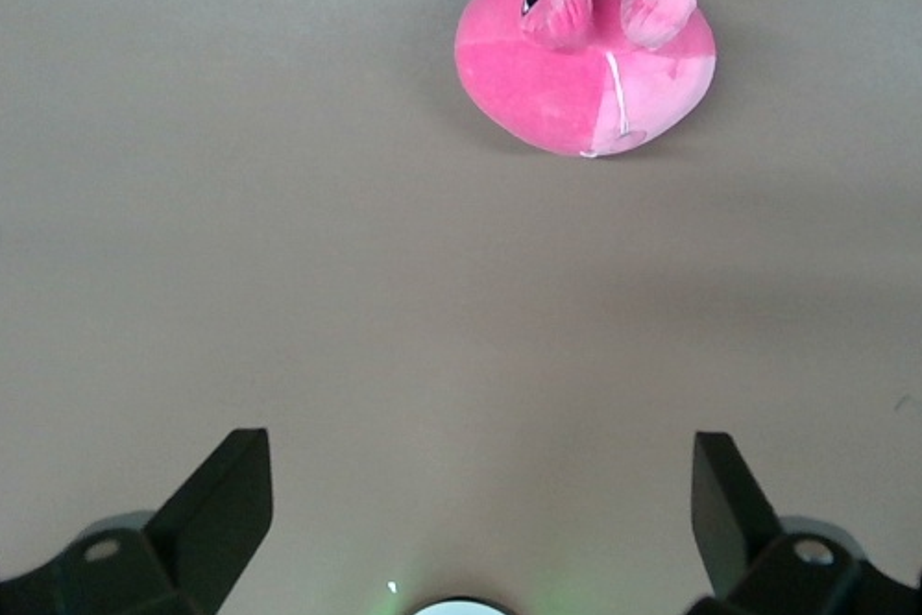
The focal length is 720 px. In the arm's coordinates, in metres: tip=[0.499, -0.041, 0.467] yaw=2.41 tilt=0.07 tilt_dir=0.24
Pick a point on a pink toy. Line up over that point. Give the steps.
Pink toy: at (584, 48)
Going straight down, the gripper lands at: (536, 197)
Offset right in the image ≈ 0.037 m
Offset up in the image ≈ 0.118 m
Image right, in the arm's axes = (cos(yaw), sin(yaw)) = (cos(2.41), sin(2.41)) = (-0.744, 0.668)
Image up, in the arm's axes = (-sin(yaw), cos(yaw)) = (-0.668, -0.744)
Move = offset right × image right + offset up × image up = 0.037 × (-0.744, 0.668) + 0.118 × (-0.668, -0.744) = (-0.106, -0.063) m
Goal = tip + move = (0.499, -0.041) + (-0.106, -0.063) = (0.393, -0.104) m
Distance to move = √((-0.106)² + (-0.063)²) = 0.123 m
Lined up before the move (within 0.02 m)? 0.123 ≥ 0.02, so no
